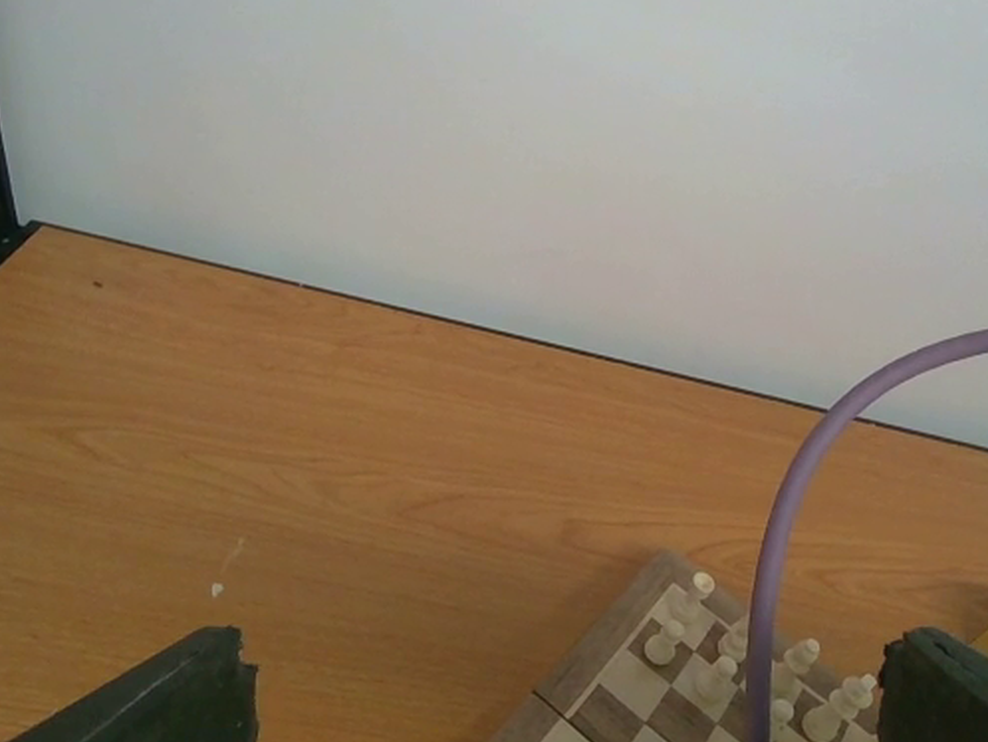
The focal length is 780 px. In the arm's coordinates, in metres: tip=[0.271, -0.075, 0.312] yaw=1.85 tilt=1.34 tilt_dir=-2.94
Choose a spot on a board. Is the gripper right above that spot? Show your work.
Board: pixel (616, 721)
Going straight down, the gripper lands: below the image
Gap right in the image ≈ 0.114 m
Gap up in the image ≈ 0.155 m
Image right, in the arm's axes = (cos(yaw), sin(yaw)) = (cos(1.85), sin(1.85)) = (-0.276, 0.961)
Image up, in the arm's axes = (-sin(yaw), cos(yaw)) = (-0.961, -0.276)
Move = gap right · image right + gap up · image up = 0.114 · (-0.276, 0.961) + 0.155 · (-0.961, -0.276) = (-0.180, 0.067) m
Target = tip + move = (0.271, -0.075) + (-0.180, 0.067) = (0.091, -0.008) m
Distance to move = √((-0.180)² + 0.067²) = 0.192 m
Lined up (within 0.02 m)? 0.192 ≥ 0.02, so no
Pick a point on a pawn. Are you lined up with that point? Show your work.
Pawn: pixel (659, 647)
Going straight down, the gripper lands: below the image
Gap right in the image ≈ 0.138 m
Gap up in the image ≈ 0.199 m
Image right, in the arm's axes = (cos(yaw), sin(yaw)) = (cos(1.85), sin(1.85)) = (-0.276, 0.961)
Image up, in the arm's axes = (-sin(yaw), cos(yaw)) = (-0.961, -0.276)
Move = gap right · image right + gap up · image up = 0.138 · (-0.276, 0.961) + 0.199 · (-0.961, -0.276) = (-0.229, 0.078) m
Target = tip + move = (0.271, -0.075) + (-0.229, 0.078) = (0.042, 0.003) m
Distance to move = √((-0.229)² + 0.078²) = 0.242 m
Lined up (within 0.02 m)? 0.242 ≥ 0.02, so no
